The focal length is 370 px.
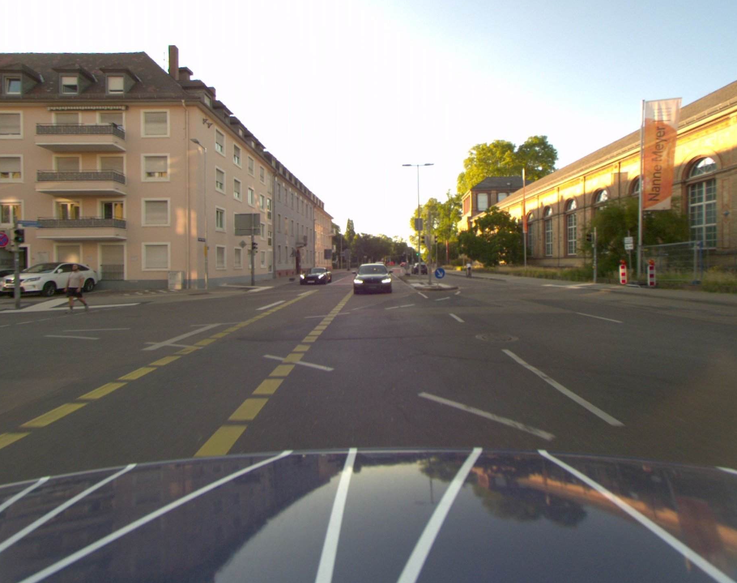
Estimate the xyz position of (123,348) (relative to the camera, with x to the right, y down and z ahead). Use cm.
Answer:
(-512, 116, 755)

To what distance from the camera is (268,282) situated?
101ft

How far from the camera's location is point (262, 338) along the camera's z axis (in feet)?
27.4

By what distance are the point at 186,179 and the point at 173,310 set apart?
10.8 meters

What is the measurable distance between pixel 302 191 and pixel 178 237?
1141 inches

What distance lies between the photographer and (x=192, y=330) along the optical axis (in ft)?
30.9

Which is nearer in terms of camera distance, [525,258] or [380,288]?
[380,288]

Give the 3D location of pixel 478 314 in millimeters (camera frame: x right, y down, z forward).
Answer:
(3456, 671, 11944)

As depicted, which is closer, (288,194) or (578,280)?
(578,280)

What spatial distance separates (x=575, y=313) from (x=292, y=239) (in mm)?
37354

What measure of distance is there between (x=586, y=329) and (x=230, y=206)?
24.0 m

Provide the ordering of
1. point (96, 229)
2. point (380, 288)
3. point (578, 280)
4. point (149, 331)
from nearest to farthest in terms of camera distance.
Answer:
point (149, 331), point (380, 288), point (96, 229), point (578, 280)

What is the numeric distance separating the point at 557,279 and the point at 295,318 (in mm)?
24796

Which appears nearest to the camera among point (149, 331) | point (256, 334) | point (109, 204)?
point (256, 334)

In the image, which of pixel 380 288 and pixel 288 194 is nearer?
pixel 380 288

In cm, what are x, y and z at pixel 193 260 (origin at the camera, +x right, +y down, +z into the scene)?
(-1057, -188, 2156)

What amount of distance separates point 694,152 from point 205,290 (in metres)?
31.4

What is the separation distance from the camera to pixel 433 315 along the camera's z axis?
11697 millimetres

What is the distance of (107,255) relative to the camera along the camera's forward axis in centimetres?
2140

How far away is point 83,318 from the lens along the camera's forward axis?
12.1 metres

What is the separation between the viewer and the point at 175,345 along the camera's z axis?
7784 mm

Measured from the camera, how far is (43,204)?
2088 cm

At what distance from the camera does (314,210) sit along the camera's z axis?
58.8m
